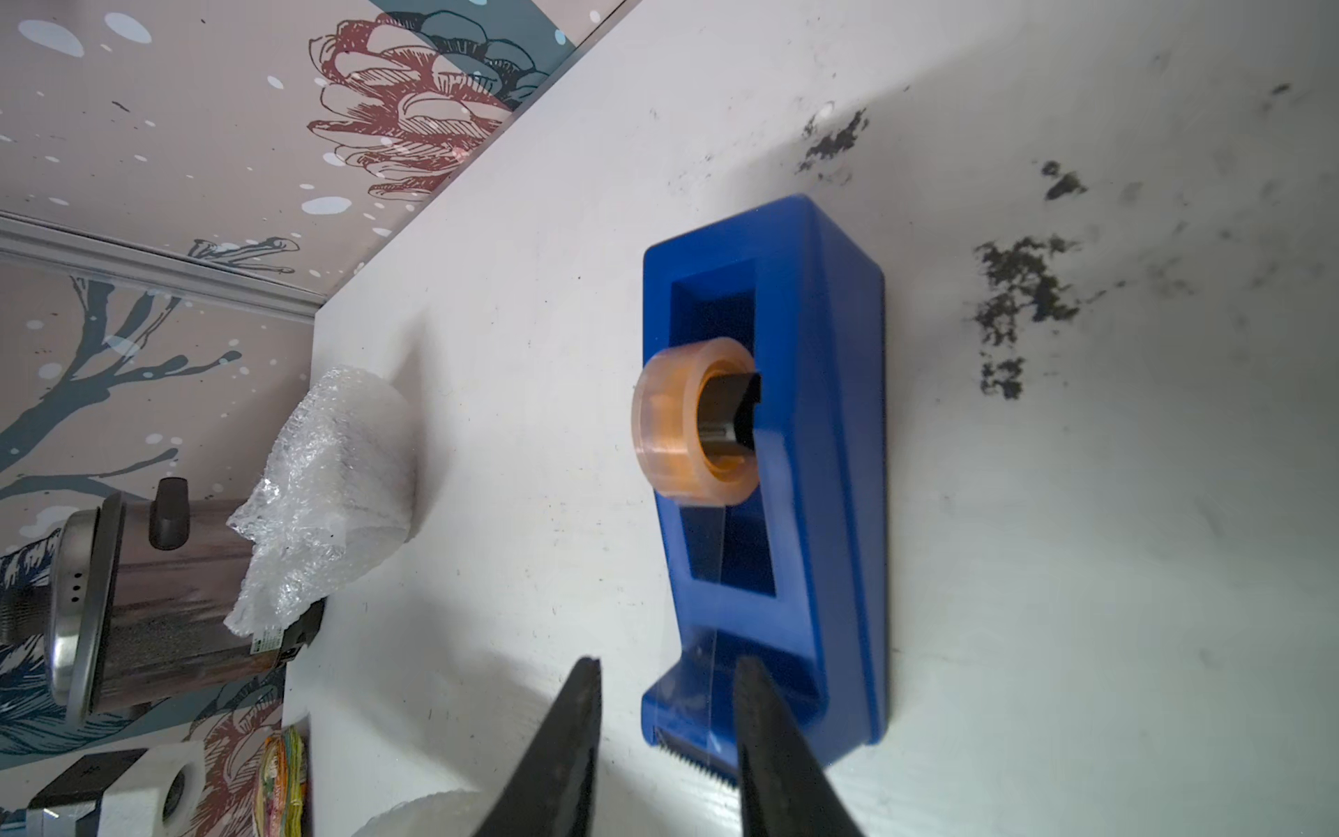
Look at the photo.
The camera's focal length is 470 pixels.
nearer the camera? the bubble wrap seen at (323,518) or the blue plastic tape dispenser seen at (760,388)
the blue plastic tape dispenser

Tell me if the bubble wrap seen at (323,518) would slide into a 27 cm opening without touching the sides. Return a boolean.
true

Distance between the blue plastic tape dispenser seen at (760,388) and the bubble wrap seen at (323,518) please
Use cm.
33.5 cm

